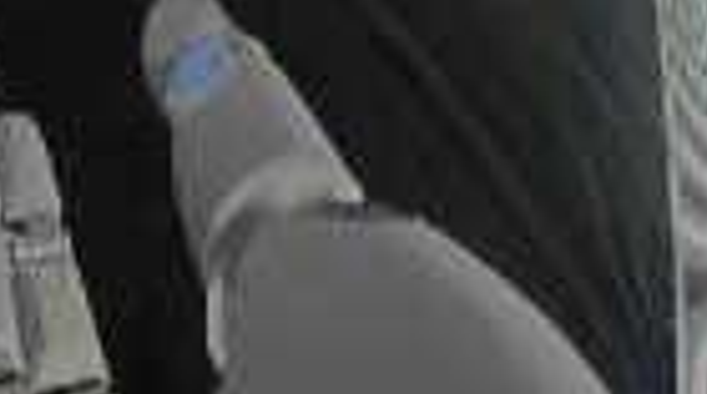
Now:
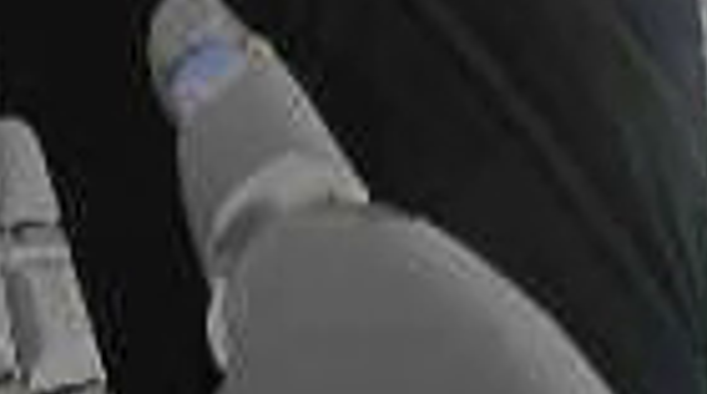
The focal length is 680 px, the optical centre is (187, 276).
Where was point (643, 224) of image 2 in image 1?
[595, 254]
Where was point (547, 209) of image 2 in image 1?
[497, 233]
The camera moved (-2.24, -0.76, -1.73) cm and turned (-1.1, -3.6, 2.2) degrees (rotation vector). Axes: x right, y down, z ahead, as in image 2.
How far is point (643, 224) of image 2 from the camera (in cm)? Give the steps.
Same point in image 1: (595, 254)
Lens distortion: too large to triangulate
Depth by eye ≈ 114.8 cm
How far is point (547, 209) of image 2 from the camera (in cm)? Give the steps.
Same point in image 1: (497, 233)
Lens distortion: too large to triangulate
Depth by eye ≈ 99.0 cm
